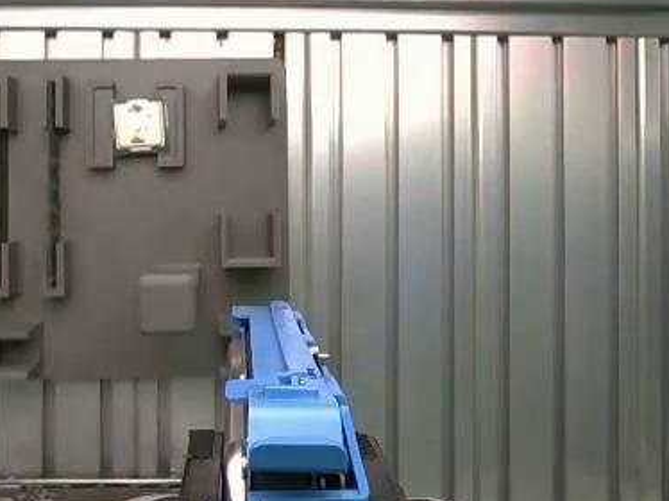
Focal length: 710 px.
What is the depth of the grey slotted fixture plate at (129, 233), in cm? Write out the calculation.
True size ≈ 21.4 cm
Edge pixels: (134, 62), (137, 377)
Size in the image = √((137 - 134)² + (377 - 62)²) = 315 px
Depth = focal length · true size / size in the image = 710 · 21.4 / 315 = 48.2 cm
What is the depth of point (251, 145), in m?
0.487
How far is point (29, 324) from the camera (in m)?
0.464
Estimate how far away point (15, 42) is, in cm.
48.8
